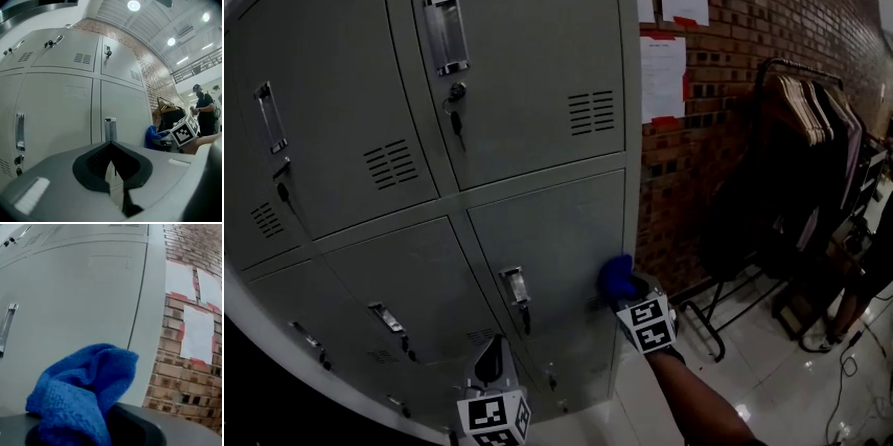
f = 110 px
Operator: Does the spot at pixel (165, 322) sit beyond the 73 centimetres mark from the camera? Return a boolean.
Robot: False
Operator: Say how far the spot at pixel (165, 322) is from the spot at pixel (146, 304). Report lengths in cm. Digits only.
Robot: 50.3
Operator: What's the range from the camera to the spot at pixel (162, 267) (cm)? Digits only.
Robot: 13.4
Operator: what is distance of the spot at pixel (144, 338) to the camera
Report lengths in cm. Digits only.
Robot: 11.1
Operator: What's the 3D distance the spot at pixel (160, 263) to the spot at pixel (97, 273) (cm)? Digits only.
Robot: 9.2
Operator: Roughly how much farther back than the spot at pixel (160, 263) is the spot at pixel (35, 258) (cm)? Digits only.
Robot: 5.1
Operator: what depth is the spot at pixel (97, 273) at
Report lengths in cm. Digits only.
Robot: 14.2
